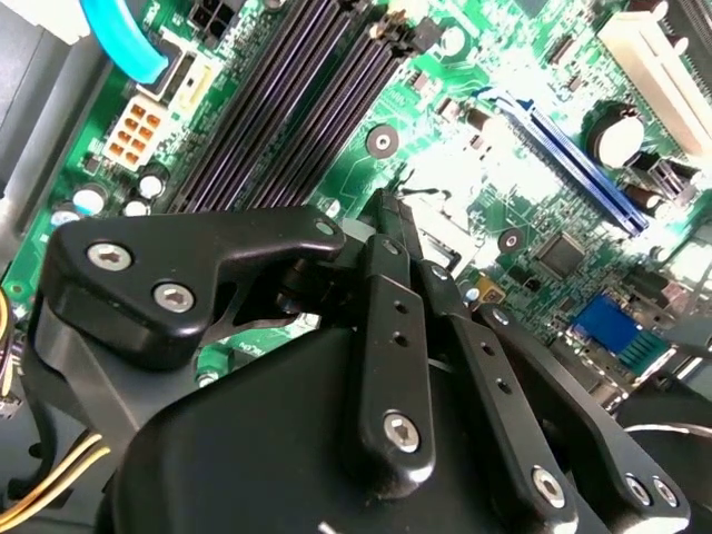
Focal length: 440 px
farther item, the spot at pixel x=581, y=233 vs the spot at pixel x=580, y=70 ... the spot at pixel x=581, y=233
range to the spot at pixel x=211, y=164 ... 138 mm
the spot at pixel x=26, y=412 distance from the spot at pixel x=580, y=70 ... 256 mm
